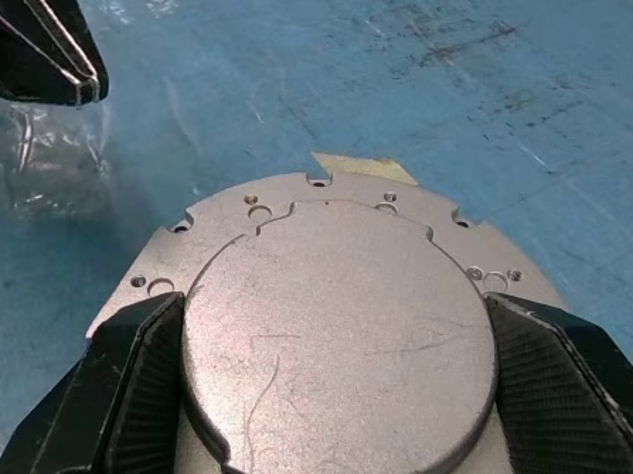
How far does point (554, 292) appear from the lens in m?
0.112

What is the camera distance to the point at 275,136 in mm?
206

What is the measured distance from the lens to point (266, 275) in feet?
0.336

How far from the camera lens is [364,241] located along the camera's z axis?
4.29 inches

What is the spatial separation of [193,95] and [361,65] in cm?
7.2

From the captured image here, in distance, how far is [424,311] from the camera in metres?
0.099

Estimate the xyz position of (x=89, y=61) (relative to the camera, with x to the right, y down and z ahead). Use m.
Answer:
(-0.042, -0.032, 0.101)

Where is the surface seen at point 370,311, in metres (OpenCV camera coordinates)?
(0.009, 0.013, 0.098)

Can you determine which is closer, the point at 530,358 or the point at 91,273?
the point at 530,358

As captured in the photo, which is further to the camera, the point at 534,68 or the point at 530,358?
the point at 534,68

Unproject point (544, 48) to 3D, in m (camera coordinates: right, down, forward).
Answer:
(0.099, -0.082, 0.256)

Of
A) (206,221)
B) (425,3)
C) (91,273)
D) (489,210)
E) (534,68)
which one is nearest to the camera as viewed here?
(206,221)

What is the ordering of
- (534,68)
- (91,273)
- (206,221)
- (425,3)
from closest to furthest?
1. (206,221)
2. (91,273)
3. (534,68)
4. (425,3)

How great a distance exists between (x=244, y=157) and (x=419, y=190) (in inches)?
3.41

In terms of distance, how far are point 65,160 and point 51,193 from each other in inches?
0.64

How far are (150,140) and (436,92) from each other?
0.374 ft

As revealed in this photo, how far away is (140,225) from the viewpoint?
0.173 m

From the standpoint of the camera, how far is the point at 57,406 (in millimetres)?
65

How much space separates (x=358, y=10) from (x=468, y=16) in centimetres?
5.1

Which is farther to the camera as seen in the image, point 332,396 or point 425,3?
point 425,3

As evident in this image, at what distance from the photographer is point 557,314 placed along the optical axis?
0.090 m

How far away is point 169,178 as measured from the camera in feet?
0.616

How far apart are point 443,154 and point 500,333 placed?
11.6 centimetres
